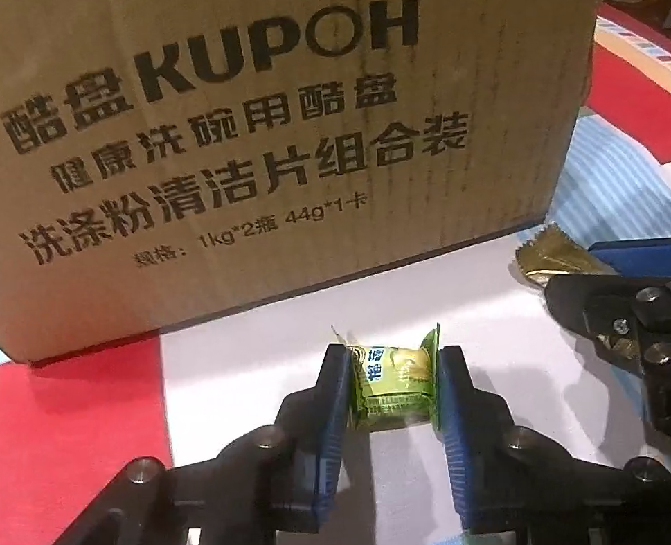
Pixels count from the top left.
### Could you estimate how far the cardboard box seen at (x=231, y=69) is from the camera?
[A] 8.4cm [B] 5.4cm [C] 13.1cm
A

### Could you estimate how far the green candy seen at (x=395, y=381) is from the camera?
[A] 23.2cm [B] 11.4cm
B

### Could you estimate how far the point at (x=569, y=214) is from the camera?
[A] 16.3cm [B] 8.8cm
A

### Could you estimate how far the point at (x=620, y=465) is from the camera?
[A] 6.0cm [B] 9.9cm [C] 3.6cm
B

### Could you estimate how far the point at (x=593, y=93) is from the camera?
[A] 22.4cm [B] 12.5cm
A

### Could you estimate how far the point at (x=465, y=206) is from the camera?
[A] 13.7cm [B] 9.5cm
A

